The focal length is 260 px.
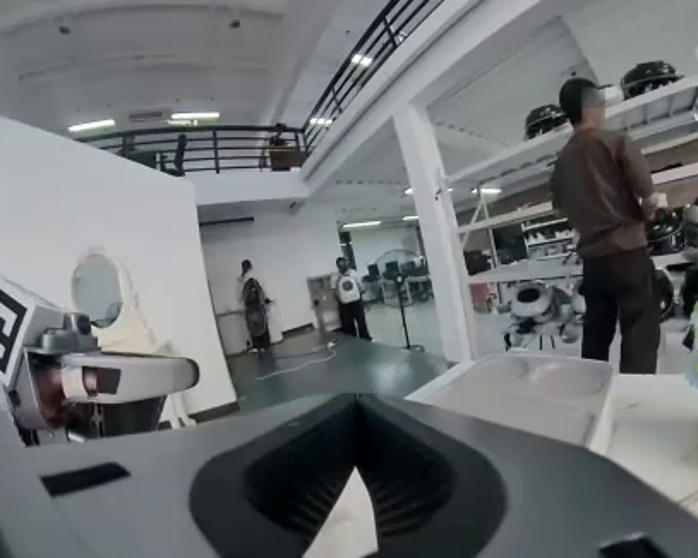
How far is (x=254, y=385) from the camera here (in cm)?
275.1

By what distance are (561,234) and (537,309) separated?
478.9cm

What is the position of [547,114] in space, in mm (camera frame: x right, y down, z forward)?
(1255, -1037, 1195)

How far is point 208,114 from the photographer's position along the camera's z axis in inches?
219.94

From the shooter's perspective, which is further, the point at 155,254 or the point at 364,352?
the point at 364,352

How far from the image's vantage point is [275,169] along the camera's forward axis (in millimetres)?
4192

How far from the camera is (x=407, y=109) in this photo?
1977 mm

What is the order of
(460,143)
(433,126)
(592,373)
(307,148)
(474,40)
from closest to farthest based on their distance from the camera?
(592,373) → (474,40) → (433,126) → (460,143) → (307,148)

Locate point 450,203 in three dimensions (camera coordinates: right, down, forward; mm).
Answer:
(857, -639, 2041)

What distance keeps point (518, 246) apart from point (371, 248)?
386.2 centimetres

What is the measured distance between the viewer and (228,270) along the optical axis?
4769 mm

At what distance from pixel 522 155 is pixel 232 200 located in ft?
12.281

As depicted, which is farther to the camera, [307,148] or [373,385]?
[307,148]

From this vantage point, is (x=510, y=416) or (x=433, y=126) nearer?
(x=510, y=416)

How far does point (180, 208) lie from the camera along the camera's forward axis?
2.001m

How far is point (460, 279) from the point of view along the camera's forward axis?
2.054 metres

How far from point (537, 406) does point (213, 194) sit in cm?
426.1

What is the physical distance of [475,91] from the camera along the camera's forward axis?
217.4cm

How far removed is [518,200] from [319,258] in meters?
5.002

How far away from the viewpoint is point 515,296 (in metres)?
1.751

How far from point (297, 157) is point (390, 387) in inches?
157.50

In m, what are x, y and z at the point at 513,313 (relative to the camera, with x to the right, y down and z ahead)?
(1.216, 0.266, 1.707)

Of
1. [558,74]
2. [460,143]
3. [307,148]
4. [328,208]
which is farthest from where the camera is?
[328,208]
